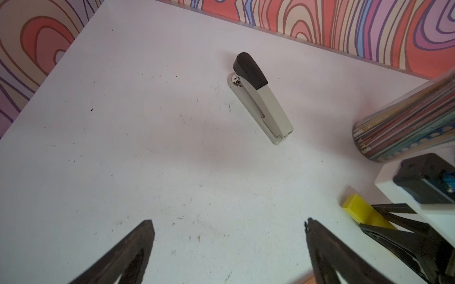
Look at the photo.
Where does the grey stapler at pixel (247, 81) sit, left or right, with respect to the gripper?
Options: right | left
right
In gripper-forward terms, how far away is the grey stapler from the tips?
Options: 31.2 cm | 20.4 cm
20.4 cm
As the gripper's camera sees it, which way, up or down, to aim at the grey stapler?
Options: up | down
up
